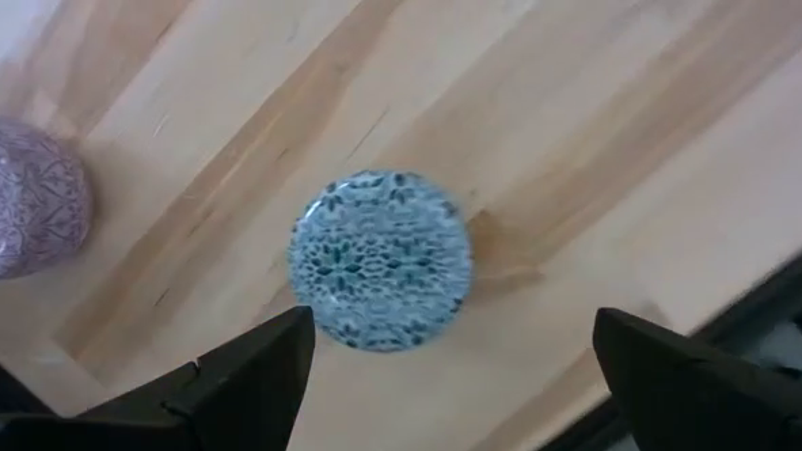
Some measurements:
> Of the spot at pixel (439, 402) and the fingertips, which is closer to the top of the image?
The fingertips
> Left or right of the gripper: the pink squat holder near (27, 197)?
Left
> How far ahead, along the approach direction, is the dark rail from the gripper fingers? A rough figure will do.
Around 7 centimetres
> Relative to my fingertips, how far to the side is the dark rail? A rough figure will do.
Right by 13 centimetres
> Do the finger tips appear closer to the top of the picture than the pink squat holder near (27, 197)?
No
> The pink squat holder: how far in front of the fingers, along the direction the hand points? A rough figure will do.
Around 6 centimetres
